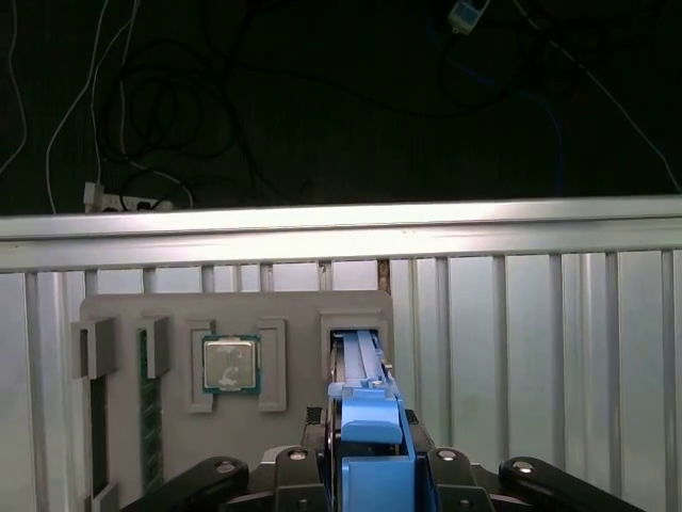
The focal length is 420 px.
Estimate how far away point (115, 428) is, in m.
0.28
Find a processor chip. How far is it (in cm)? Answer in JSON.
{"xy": [230, 356], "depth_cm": 26.7}
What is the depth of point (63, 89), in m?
1.11
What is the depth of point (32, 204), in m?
1.12
